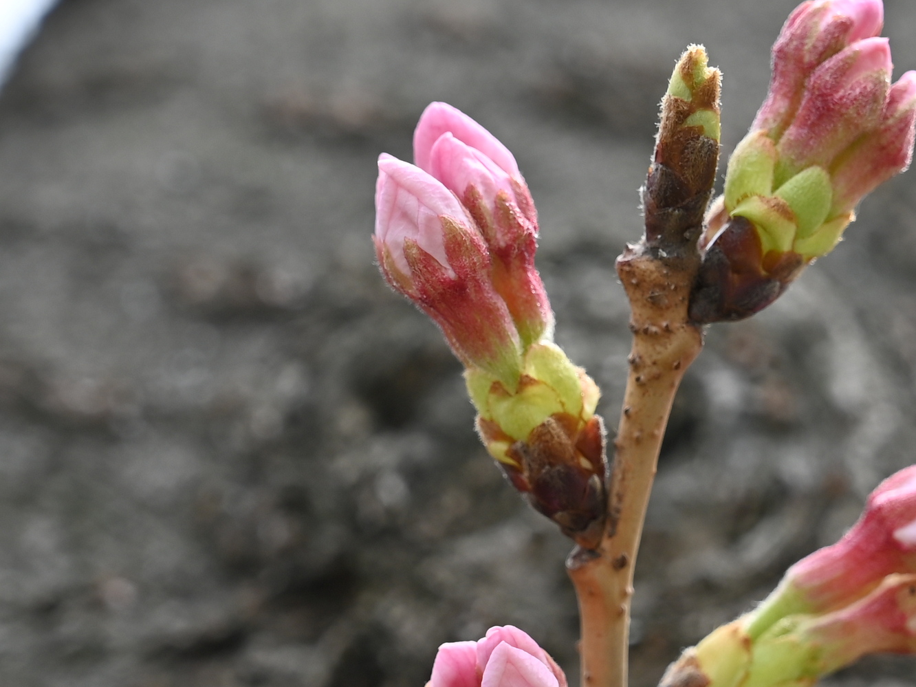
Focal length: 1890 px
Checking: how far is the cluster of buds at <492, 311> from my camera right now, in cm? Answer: 10.3
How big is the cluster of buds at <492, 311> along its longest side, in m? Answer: 0.025
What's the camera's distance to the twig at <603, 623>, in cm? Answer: 10.8
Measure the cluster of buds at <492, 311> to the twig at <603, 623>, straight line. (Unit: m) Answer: 0.019
